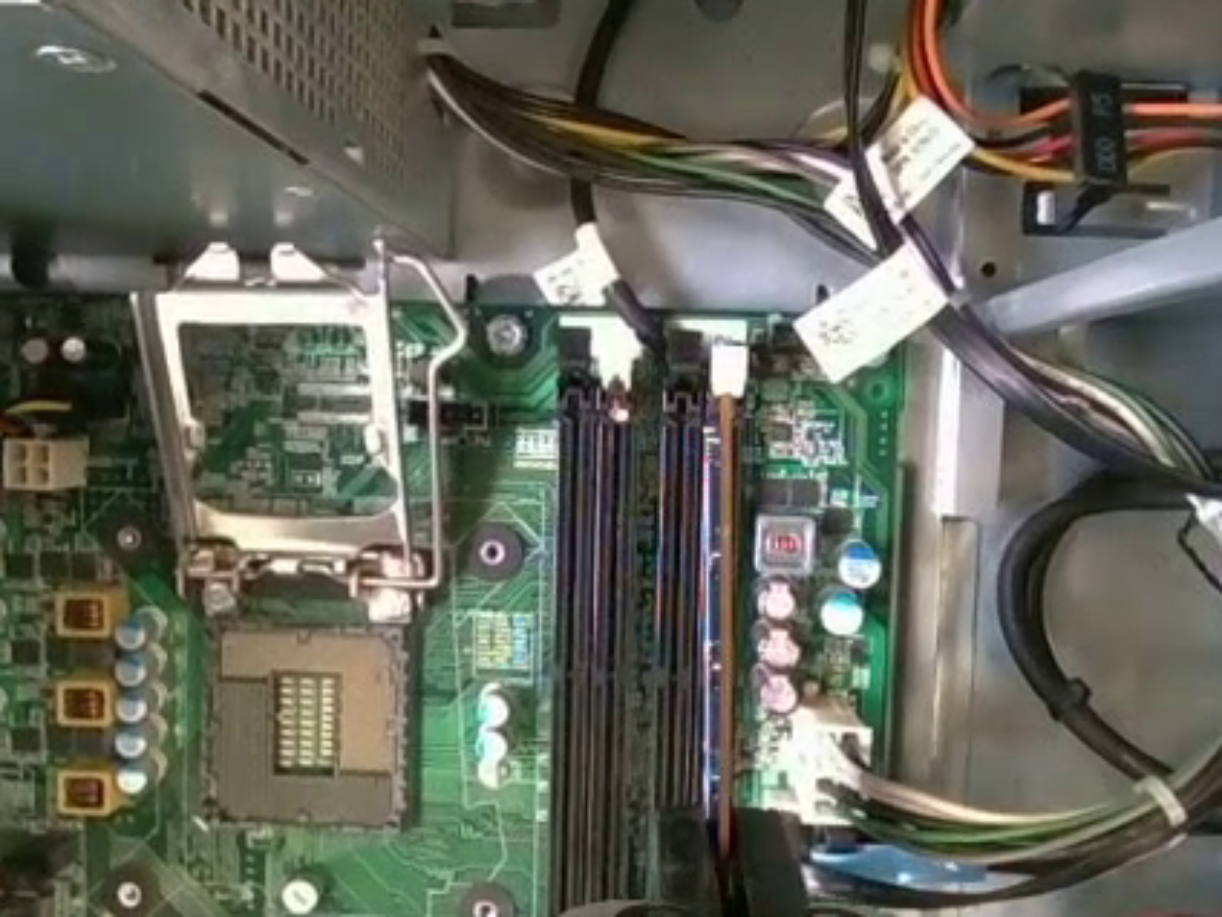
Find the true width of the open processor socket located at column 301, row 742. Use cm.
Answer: 4.0 centimeters
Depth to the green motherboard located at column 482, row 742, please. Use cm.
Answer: 23.1 centimeters
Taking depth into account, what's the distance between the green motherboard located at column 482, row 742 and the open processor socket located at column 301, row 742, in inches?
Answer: 1.5 inches
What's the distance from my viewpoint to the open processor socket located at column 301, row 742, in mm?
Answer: 235 millimeters
